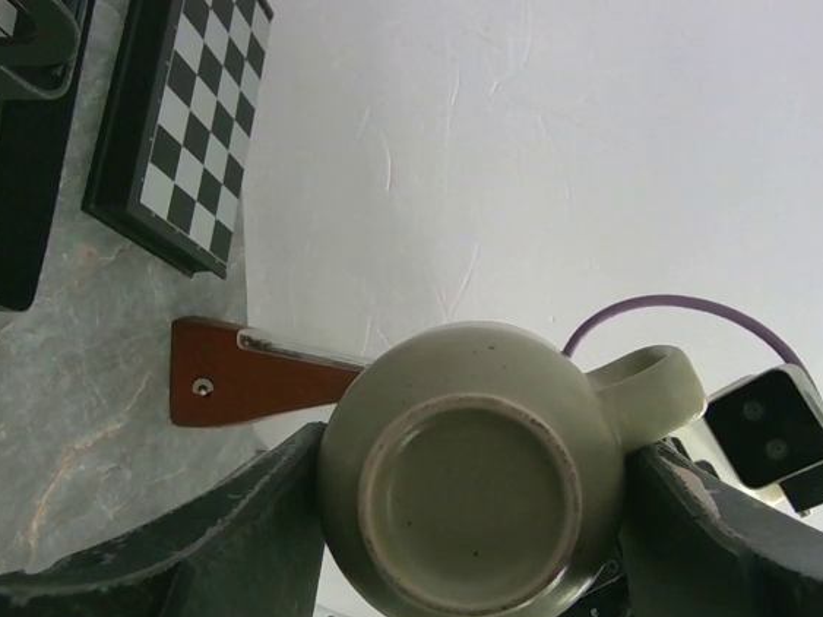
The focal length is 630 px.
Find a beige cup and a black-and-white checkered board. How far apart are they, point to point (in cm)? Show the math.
Beige cup: at (481, 437), depth ≈ 10.9 cm
Black-and-white checkered board: at (205, 113), depth ≈ 58.1 cm
Offset in the image plane ≈ 34.8 cm
Depth offset = 58.1 - 10.9 = 47.2 cm
Straight-line distance = √(offset in the image plane² + depth offset²) = √(34.8² + 47.2²) = 58.6 cm
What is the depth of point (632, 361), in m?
0.13
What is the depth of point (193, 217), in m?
0.57
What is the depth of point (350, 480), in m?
0.11
